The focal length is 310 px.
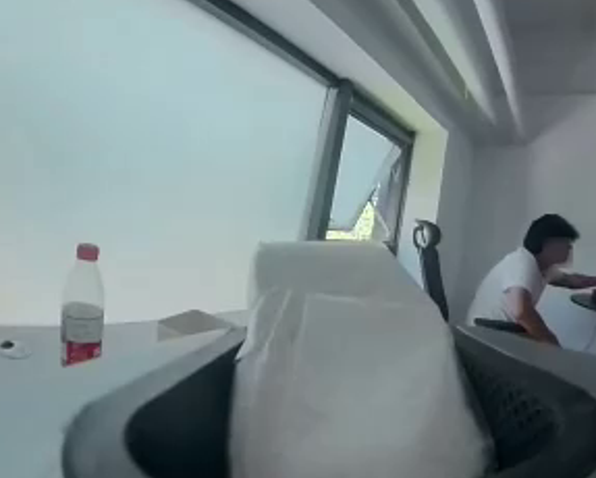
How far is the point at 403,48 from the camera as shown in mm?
1336

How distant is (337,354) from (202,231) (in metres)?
1.151

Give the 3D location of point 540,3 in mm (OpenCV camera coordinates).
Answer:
(2085, -1998, 1730)

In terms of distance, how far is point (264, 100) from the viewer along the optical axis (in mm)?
1250

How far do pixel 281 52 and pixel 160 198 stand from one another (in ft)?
2.533

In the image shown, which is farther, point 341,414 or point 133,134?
point 133,134

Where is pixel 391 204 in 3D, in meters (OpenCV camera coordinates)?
(0.668, -0.237, 2.172)

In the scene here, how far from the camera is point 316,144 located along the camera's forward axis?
1529 mm

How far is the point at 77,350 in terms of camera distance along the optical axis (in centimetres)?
42.6

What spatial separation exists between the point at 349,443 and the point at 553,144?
3.071 meters

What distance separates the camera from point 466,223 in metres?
2.627

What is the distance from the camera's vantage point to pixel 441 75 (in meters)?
1.543

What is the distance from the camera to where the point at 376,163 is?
2.137 m

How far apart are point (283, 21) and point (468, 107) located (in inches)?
60.06

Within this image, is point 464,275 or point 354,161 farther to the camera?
point 464,275

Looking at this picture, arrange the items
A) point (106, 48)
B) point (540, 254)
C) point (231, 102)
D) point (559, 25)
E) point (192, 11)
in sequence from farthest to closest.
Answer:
point (559, 25) > point (540, 254) > point (231, 102) > point (192, 11) > point (106, 48)

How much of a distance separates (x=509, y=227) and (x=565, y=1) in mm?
2112

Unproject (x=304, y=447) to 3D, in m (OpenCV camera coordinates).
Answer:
(0.000, 0.059, 0.084)

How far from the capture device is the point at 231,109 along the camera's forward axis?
3.769 ft

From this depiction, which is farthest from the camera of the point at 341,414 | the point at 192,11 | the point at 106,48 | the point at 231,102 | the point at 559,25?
the point at 559,25

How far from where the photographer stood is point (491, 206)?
247.5 centimetres

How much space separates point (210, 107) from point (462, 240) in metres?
2.409

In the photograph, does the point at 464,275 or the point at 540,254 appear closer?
the point at 540,254
